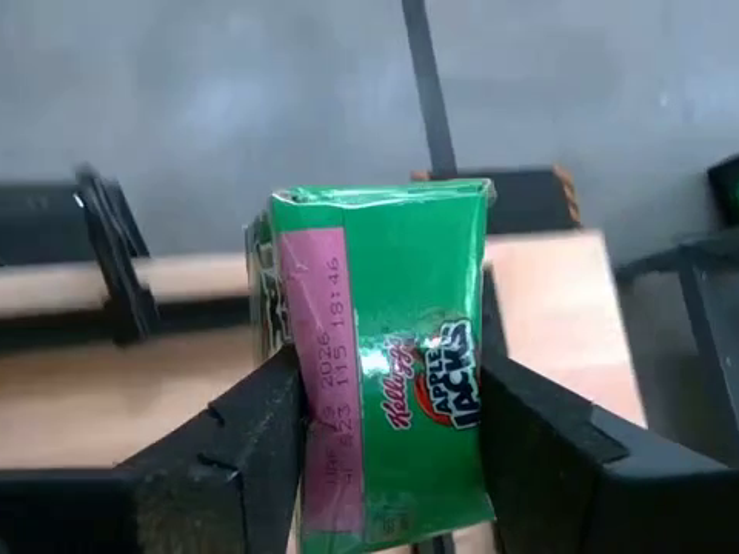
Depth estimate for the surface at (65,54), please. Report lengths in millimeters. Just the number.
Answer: 1115
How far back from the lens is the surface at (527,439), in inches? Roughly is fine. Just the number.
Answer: 3
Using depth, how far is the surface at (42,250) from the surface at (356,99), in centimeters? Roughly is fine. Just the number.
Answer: 96
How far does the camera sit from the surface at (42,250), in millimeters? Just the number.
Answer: 555
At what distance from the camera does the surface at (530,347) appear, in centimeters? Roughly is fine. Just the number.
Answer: 34
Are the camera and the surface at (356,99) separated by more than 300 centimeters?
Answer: no
